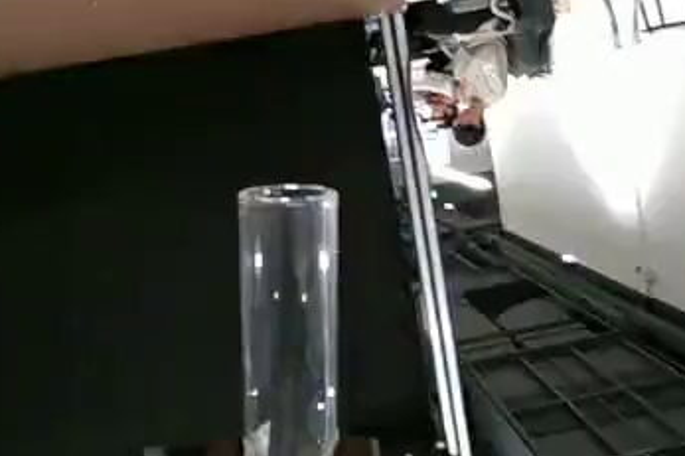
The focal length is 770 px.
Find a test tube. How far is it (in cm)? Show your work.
Position in the image: (287, 224)
Edge pixels: (245, 438), (336, 438)
Span in pixels = 336 - 245 = 91 px
Physical span ≈ 1.7 cm
Depth = focal length * physical span / span in pixels = 770 * 1.7 / 91 = 14.4 cm
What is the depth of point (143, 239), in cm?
139.5
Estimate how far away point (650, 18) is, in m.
1.10
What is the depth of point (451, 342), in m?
1.46
